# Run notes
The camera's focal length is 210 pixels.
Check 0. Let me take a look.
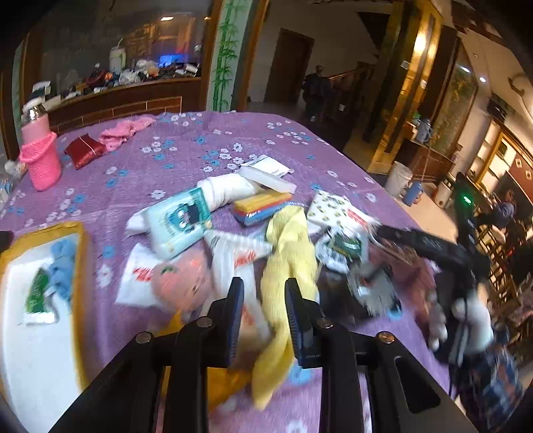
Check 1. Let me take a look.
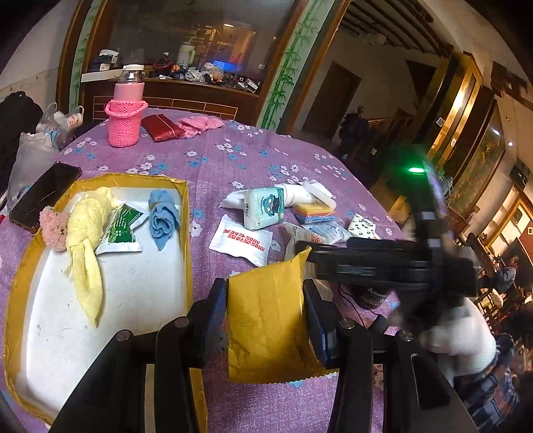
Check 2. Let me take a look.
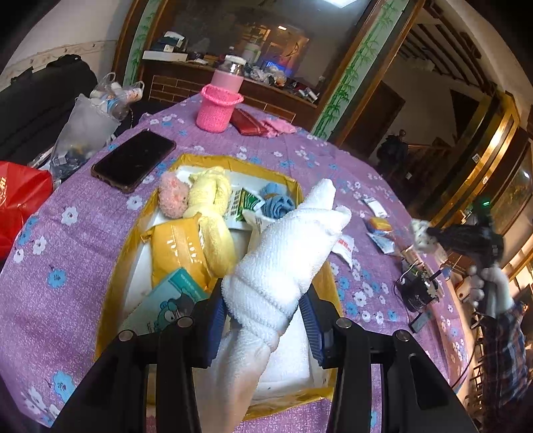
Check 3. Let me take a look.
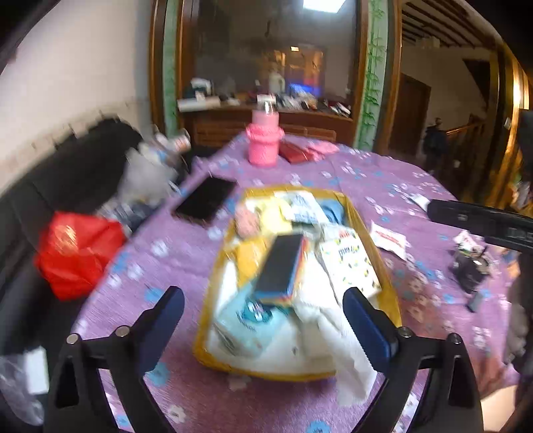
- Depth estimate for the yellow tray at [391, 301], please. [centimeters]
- About 17.3 cm
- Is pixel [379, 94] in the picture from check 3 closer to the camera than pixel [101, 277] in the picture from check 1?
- No
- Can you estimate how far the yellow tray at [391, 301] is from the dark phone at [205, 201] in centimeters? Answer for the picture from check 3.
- About 32.8 cm
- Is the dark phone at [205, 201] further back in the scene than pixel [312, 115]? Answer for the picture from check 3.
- No
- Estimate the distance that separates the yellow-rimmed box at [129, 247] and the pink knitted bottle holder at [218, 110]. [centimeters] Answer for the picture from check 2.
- About 36.7 cm
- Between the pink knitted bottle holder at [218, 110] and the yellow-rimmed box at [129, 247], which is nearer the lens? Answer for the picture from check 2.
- The yellow-rimmed box
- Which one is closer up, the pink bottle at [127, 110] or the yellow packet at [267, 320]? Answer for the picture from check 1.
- The yellow packet
